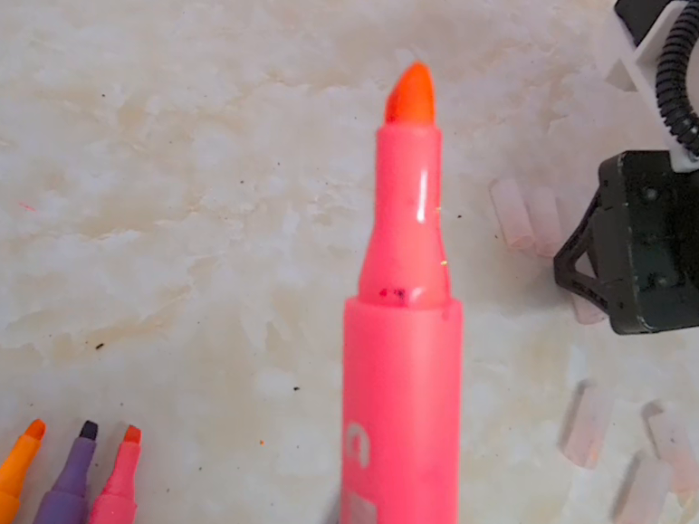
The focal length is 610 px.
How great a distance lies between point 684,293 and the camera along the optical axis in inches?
8.94

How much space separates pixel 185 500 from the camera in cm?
23.8

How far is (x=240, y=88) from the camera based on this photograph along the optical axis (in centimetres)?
34.5

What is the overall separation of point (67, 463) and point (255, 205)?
0.138 meters

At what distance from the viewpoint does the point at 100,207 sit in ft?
0.958

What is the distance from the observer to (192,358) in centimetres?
26.6

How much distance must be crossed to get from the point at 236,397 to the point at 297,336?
38mm

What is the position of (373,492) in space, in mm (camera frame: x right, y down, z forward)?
(3, 25, 68)

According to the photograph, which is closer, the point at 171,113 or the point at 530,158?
the point at 171,113

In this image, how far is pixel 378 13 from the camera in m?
0.402

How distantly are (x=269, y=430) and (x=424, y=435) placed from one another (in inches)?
7.89

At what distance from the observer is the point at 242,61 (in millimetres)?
354

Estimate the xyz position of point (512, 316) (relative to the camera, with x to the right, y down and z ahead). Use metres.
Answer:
(0.086, 0.027, 0.312)

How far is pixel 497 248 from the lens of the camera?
33.2 cm

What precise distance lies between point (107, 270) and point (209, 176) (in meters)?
0.067

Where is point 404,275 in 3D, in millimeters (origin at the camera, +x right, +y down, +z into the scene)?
(6, 2, 70)

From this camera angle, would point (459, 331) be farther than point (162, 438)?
No

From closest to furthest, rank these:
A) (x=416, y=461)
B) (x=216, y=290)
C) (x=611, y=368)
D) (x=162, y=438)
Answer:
1. (x=416, y=461)
2. (x=162, y=438)
3. (x=216, y=290)
4. (x=611, y=368)

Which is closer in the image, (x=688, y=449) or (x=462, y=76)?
(x=688, y=449)

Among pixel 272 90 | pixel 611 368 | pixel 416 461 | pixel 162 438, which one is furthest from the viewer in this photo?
pixel 272 90

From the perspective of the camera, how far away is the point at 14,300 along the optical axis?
26.3cm

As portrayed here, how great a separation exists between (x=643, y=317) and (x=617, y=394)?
98mm

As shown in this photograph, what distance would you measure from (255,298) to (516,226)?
0.151 m
